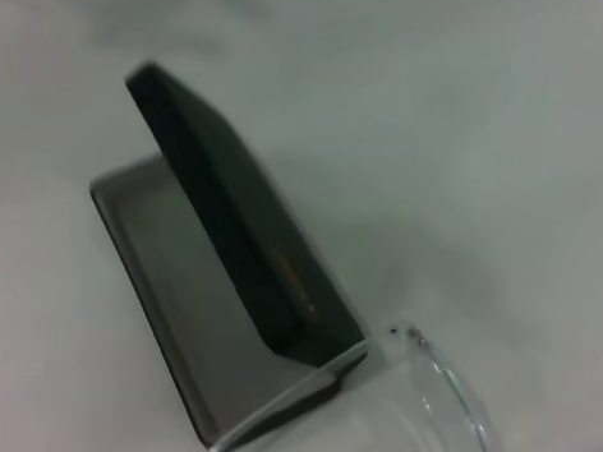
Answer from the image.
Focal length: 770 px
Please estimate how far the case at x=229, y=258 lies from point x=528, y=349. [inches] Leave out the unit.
5.7

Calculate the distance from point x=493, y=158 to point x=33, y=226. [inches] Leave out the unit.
9.8

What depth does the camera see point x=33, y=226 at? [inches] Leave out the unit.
16.5

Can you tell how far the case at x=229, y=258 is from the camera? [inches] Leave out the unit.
12.0

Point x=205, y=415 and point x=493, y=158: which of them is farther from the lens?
point x=493, y=158

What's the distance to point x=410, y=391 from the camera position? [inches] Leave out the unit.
13.4

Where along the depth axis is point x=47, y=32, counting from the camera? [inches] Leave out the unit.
20.2

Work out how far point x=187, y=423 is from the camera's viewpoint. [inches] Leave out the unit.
13.4

